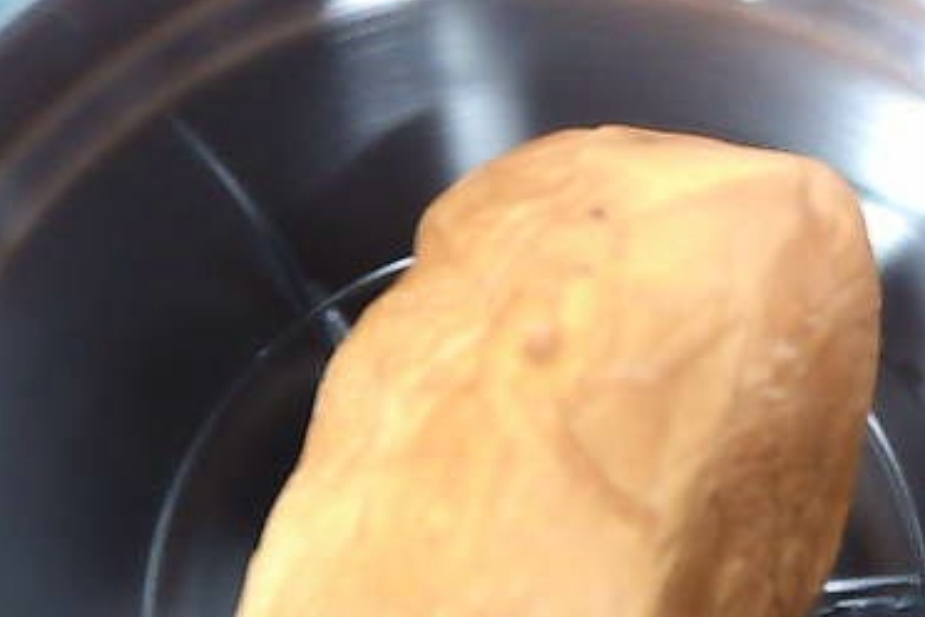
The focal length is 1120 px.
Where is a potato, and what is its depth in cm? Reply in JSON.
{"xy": [560, 513], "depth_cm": 8.4}
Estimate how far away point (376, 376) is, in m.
0.095
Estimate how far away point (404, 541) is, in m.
0.087
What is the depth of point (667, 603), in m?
0.085
